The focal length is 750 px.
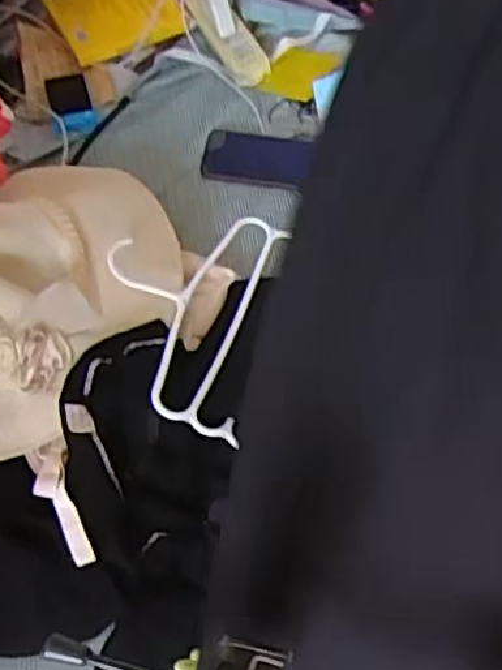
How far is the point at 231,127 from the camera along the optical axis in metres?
1.14

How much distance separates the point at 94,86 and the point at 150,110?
14.3 centimetres

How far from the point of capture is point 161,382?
837 mm

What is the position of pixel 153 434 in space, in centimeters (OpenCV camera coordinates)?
(-10.7, 11.3, 84.2)

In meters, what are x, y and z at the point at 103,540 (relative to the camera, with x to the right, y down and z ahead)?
(-0.158, 0.223, 0.808)

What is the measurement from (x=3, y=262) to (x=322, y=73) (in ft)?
1.76

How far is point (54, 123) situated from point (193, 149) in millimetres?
203

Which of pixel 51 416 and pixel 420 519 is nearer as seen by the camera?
pixel 420 519

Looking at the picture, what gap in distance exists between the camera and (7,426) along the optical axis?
87.0cm

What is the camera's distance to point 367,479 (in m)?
0.25

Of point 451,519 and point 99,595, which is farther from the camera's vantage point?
point 99,595

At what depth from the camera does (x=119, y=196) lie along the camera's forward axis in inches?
39.13

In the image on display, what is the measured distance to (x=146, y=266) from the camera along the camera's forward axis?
3.064 feet

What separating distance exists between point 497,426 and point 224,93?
1008 mm

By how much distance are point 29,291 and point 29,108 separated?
37.3 centimetres

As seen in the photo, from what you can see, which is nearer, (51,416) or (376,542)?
(376,542)

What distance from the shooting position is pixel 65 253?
944 millimetres

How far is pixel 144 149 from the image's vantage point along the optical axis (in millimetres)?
1117

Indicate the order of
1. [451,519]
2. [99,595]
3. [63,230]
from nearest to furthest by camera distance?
[451,519], [99,595], [63,230]

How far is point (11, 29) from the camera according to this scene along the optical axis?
1253 millimetres

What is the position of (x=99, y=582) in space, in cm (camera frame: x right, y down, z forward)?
(-16.0, 26.3, 78.9)

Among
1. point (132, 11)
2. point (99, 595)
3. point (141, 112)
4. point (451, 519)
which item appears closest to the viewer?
point (451, 519)

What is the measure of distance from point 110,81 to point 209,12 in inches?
7.21
